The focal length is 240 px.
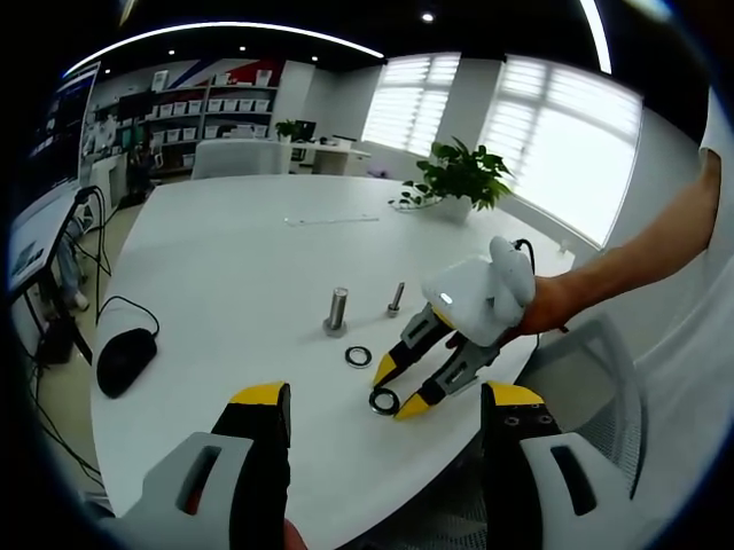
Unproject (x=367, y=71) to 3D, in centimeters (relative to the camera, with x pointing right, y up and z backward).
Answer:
(-22.7, 401.0, -336.6)

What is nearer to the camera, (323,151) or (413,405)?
(413,405)

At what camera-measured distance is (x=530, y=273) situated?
14.3 centimetres

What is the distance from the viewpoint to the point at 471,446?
226 millimetres

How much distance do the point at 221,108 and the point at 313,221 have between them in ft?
13.67

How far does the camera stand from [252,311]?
316 millimetres

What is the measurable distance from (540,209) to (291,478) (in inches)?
106.90

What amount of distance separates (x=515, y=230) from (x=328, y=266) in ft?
4.21

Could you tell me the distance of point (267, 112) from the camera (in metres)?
3.22

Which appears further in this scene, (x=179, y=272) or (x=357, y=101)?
(x=357, y=101)

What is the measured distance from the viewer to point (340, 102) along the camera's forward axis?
4.06 metres

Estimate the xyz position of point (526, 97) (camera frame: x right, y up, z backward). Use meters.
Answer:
(1.643, 2.042, -1.749)

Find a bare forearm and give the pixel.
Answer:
(642, 245)

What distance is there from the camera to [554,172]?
1.82m

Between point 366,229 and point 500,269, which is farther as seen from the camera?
point 366,229

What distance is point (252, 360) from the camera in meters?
0.25

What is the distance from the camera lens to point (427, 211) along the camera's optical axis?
105.9 cm

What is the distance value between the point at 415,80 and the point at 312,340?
13.393ft
